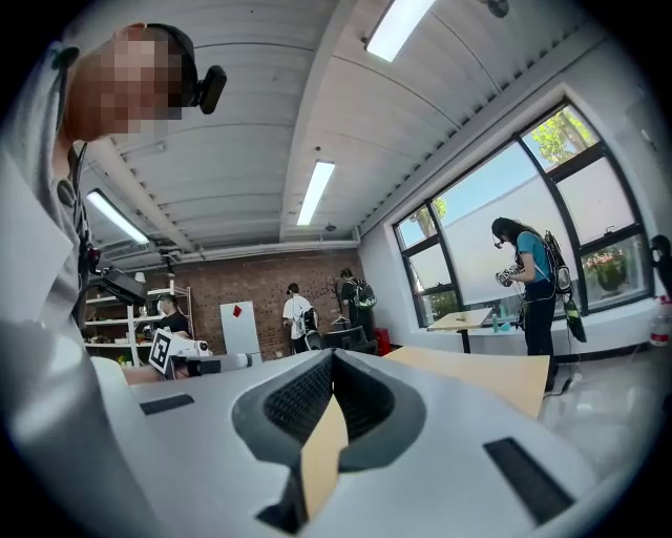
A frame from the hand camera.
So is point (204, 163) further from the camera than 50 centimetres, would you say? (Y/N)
Y
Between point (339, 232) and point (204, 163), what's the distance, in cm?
302 centimetres
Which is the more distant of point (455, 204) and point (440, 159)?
point (455, 204)
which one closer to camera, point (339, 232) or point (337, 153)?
point (337, 153)
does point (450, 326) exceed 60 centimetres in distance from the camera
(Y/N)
Y
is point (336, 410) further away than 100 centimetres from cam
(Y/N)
N
